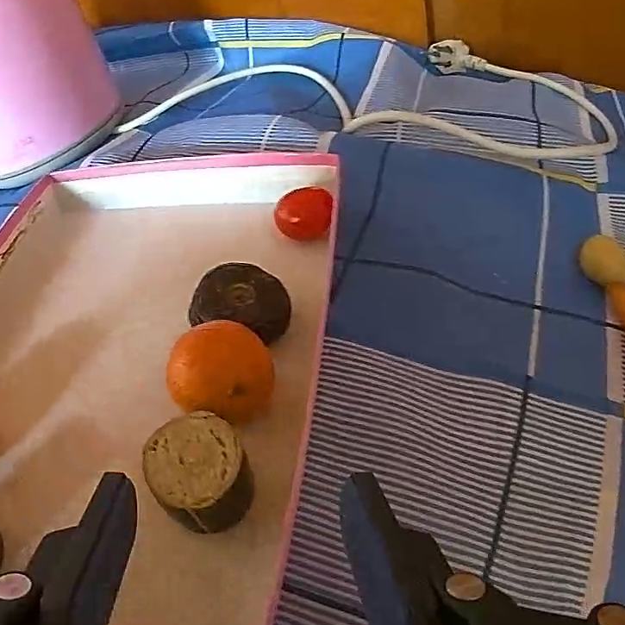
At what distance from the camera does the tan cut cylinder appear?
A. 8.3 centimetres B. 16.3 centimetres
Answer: B
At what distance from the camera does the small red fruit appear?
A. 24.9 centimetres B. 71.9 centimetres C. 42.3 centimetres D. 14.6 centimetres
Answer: A
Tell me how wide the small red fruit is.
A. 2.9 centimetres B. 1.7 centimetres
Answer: A
